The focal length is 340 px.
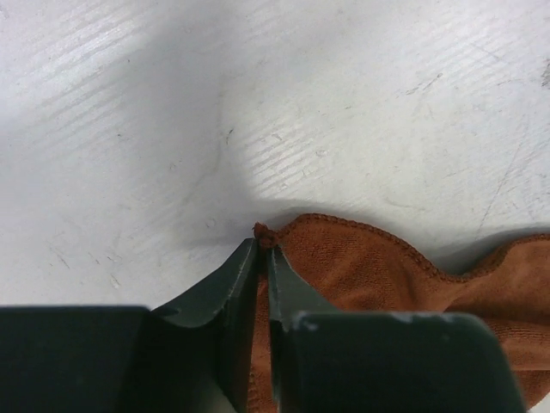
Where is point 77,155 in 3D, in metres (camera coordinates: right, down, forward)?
(-0.071, -0.020, 0.122)

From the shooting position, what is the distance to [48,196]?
0.127 metres

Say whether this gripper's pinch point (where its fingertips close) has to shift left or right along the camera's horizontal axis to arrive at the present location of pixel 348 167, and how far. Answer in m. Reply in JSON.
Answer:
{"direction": "right", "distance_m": 0.038}

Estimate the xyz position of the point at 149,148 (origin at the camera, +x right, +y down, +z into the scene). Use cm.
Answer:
(-4.7, -2.3, 12.6)

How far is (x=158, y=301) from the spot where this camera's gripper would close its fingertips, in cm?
5.7

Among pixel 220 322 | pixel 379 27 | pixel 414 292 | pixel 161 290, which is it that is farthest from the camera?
pixel 414 292

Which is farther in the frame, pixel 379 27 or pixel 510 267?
pixel 510 267

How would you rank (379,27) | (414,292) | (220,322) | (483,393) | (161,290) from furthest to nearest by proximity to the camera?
(414,292), (161,290), (379,27), (220,322), (483,393)

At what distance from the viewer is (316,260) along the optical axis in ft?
0.536

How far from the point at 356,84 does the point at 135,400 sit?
0.422 feet

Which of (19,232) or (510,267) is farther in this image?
(510,267)

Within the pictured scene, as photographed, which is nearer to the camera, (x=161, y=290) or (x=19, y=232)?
(x=19, y=232)

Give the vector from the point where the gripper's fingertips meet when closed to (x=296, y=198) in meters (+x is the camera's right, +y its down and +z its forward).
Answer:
(0.015, -0.022, 0.000)

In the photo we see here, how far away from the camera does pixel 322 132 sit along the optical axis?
0.138m

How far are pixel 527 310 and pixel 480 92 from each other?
15.2 cm

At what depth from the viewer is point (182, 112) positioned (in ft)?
0.404

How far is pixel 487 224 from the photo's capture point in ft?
0.598

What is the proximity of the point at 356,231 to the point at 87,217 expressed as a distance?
0.117m

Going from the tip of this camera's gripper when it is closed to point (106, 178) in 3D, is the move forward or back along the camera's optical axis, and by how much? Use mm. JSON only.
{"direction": "back", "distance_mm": 21}

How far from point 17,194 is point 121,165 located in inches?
1.55

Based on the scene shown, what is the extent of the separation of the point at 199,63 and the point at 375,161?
0.084 metres

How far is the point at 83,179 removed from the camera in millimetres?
127

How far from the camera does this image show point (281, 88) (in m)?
0.126

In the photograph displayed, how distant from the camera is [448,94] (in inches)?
5.58

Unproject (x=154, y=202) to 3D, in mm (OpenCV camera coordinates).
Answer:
(-48, -3, 137)

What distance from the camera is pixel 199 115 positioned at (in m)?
0.125

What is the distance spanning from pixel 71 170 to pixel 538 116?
0.204 metres
